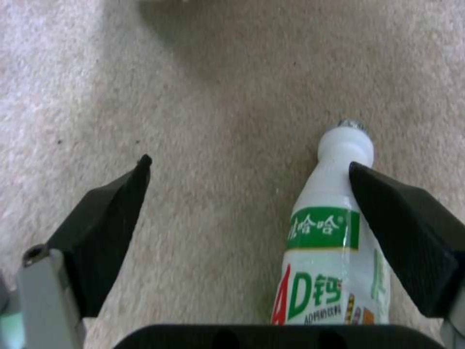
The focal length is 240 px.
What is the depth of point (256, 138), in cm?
17.8
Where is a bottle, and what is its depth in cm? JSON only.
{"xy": [334, 282], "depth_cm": 9.7}
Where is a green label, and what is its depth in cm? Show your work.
Location: (317, 227)
Edge pixels: (290, 228), (359, 228)
Size in pixels = 359 − 290 = 69 px
Real size ≈ 3.1 cm
Depth = focal length × real size / size in pixels = 240 × 3.1 / 69 = 10.8 cm
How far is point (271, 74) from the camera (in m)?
0.193
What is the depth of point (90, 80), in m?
0.217
